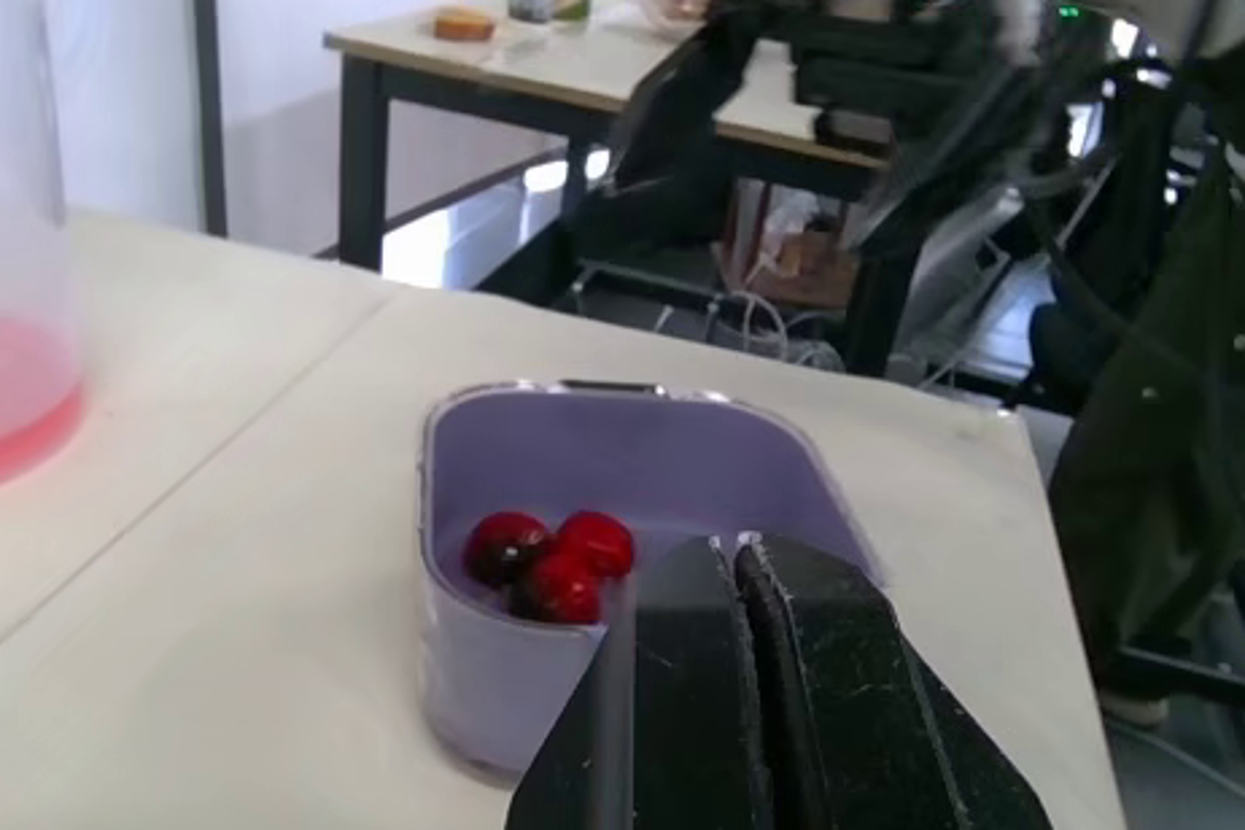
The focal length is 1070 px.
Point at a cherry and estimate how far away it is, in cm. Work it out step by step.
Position in the image: (507, 543)
Endpoints: (472, 577), (531, 518)
Apparent size = sqrt((531 - 472)**2 + (577 - 518)**2) = 83 px
Actual size ~ 3.0 cm
Distance = focal length * actual size / apparent size = 1070 * 3.0 / 83 = 38.7 cm
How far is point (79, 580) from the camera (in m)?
0.394
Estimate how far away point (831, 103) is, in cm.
29.2
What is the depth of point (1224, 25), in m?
0.309
